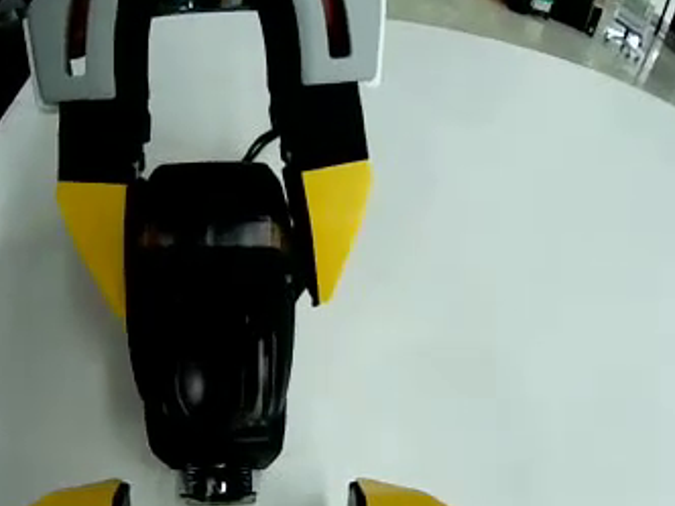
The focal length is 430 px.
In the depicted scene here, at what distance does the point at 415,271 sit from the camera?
21.4 cm

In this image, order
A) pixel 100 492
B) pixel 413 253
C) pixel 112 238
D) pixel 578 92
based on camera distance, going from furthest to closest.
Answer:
pixel 578 92 → pixel 413 253 → pixel 112 238 → pixel 100 492

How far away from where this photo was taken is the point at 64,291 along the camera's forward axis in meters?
0.168

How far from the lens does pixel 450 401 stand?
17.3 cm

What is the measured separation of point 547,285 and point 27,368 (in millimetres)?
267

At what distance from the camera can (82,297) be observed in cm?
16.9

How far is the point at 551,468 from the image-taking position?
16.0cm

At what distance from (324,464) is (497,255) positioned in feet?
0.491

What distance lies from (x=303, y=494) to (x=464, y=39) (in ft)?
1.651

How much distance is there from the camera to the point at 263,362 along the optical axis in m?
0.103

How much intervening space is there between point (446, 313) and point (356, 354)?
0.051 m

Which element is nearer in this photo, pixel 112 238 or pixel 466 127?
pixel 112 238

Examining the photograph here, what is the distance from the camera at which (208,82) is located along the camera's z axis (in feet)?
0.984

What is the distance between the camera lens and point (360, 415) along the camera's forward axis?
0.161m

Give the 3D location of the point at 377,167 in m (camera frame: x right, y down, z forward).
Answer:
(0.025, -0.052, 0.261)

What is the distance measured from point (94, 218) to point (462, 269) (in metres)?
0.177

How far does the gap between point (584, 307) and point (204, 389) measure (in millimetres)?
219

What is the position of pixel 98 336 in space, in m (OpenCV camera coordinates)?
(-0.100, 0.035, 0.159)

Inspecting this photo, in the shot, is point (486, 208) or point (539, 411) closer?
point (539, 411)

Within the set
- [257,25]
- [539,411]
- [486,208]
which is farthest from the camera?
[257,25]

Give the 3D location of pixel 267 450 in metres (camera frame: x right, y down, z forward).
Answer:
(-0.020, 0.060, 0.120)

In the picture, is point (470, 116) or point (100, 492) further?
point (470, 116)

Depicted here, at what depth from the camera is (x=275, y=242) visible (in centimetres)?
10.6
